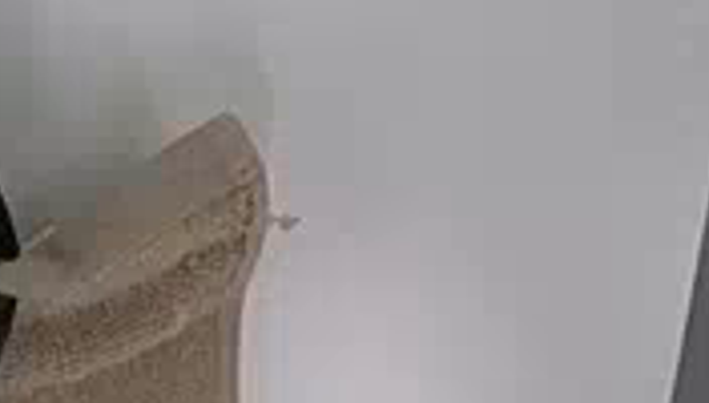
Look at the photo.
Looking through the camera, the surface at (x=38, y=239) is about 23 cm away.
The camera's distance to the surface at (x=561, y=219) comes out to 35 cm.
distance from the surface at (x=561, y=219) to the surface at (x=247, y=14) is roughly 16 cm
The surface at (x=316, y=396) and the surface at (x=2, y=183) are 14 cm apart.
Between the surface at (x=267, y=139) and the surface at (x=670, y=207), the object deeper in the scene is the surface at (x=670, y=207).
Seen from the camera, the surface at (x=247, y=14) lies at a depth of 26 cm.
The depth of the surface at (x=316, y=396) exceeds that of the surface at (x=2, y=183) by 8 cm.
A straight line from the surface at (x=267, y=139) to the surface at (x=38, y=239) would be 8 cm long.
